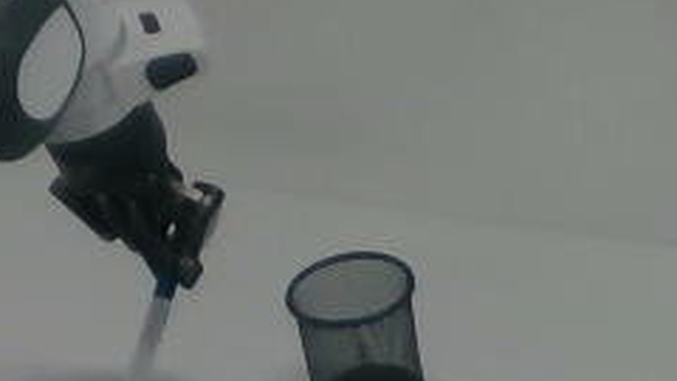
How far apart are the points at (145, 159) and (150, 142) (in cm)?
1.2
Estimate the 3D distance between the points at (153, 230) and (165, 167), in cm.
5.3
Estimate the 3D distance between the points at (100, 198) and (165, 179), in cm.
5.2
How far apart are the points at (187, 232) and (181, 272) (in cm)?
6.0
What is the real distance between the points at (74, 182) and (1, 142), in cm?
16.7
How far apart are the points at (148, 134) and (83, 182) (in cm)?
5.3
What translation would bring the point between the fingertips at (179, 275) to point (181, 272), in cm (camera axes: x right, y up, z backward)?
0.6, 0.2, 2.5
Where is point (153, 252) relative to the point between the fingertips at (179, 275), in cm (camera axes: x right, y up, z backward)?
-1.6, 1.6, 1.8
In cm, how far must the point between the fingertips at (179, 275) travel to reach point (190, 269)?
3.0
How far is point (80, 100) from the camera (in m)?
1.051
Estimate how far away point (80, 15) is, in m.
1.023
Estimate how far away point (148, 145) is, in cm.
111.4
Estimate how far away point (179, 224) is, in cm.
119.8
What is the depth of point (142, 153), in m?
1.112
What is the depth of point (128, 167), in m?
1.109
